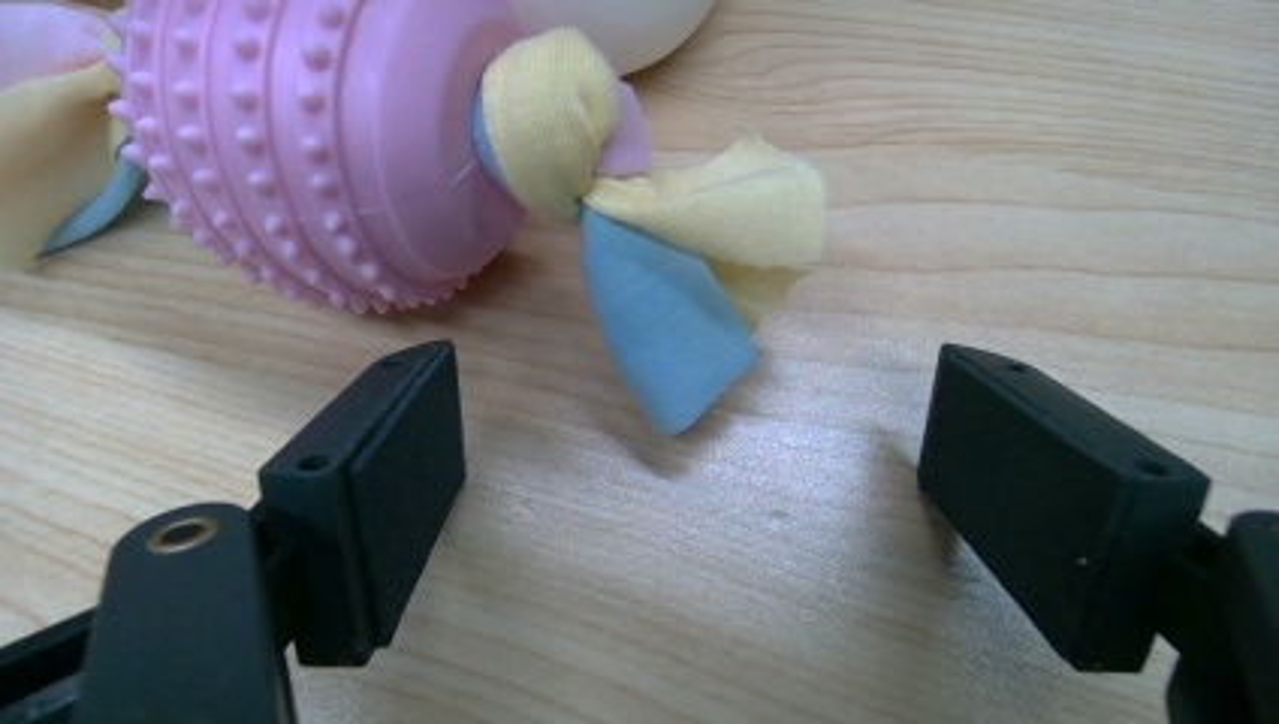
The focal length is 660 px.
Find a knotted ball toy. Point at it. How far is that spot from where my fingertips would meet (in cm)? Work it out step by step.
Where the fingertips would meet: at (689, 412), depth ≈ 11.2 cm
Knotted ball toy: at (357, 128), depth ≈ 7.5 cm
Forward = object depth - fingertip depth = 7.5 - 11.2 = -3.7 cm
Right of the fingertips ≈ -4.1 cm
Down from the fingertips ≈ -3.5 cm
Total distance = √(forward² + right² + down²) = √((-3.7)² + (-4.1)² + (-3.5)²) = 6.5 cm
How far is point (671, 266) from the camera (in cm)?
9.0
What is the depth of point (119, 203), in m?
0.120
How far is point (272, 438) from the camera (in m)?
0.105
